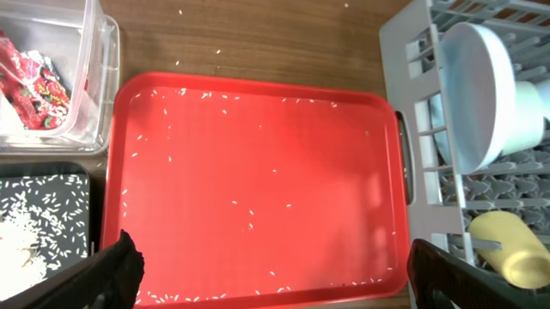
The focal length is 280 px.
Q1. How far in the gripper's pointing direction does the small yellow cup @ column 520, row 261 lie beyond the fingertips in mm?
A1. Moving straight along its axis, the tool tip reaches the level of the small yellow cup @ column 520, row 261 after 191 millimeters.

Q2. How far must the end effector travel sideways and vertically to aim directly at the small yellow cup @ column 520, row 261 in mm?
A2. Pointing the fingers straight at the small yellow cup @ column 520, row 261 calls for a shift of 317 millimeters to the right and 209 millimeters down.

